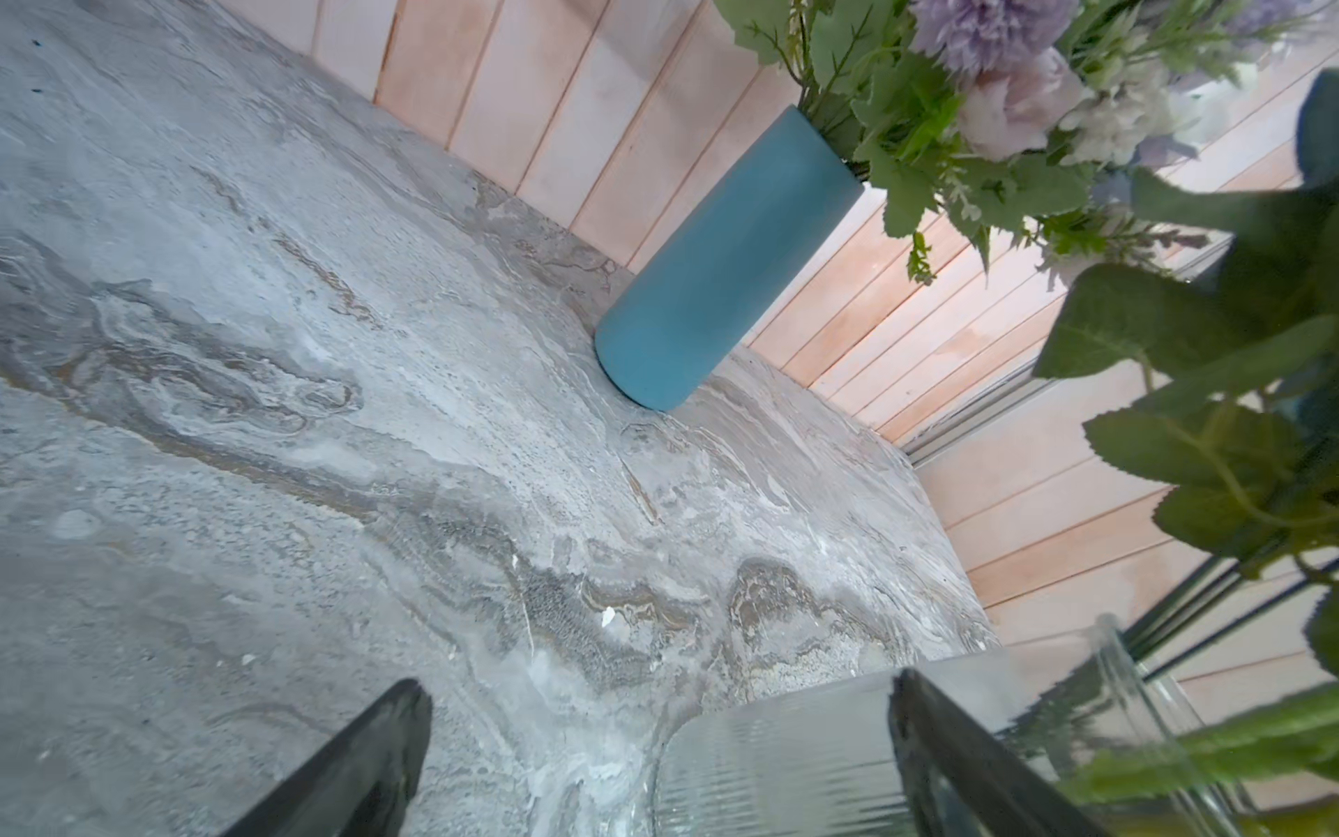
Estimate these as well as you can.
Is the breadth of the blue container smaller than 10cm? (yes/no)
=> yes
